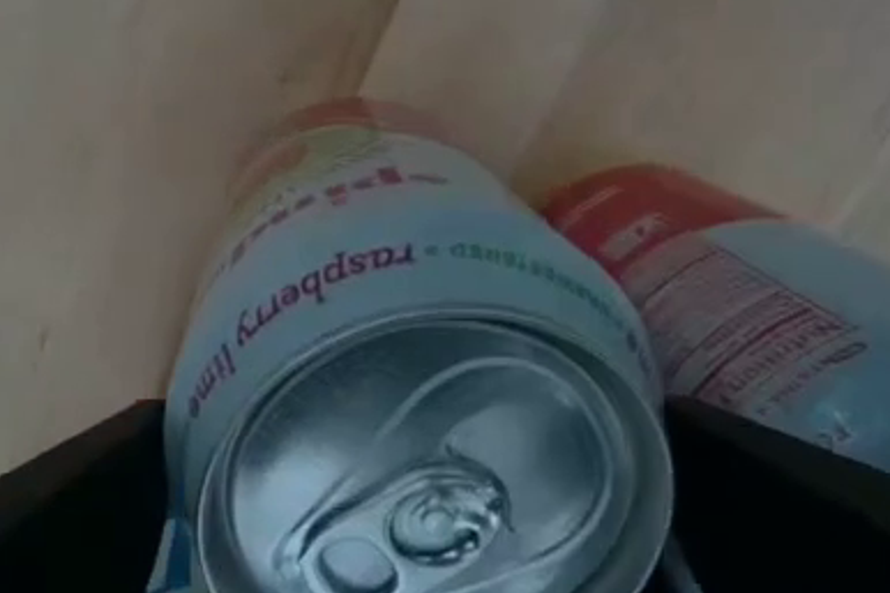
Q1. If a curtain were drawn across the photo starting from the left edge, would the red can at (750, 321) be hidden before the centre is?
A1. no

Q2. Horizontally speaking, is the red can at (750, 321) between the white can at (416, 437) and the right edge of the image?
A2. yes

